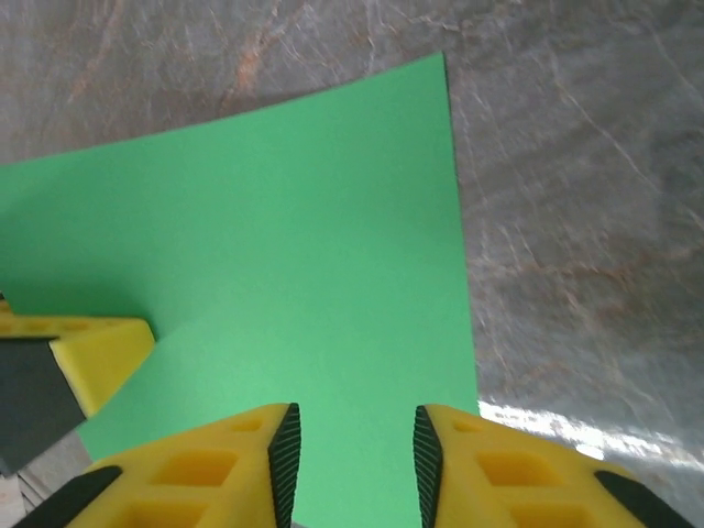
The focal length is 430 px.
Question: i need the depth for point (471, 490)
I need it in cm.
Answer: 6 cm

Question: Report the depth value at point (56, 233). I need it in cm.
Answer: 17 cm

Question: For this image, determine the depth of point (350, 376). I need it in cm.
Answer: 17 cm

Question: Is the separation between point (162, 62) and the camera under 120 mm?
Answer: nope

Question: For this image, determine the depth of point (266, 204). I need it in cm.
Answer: 17 cm

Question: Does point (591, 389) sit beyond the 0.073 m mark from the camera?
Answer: yep

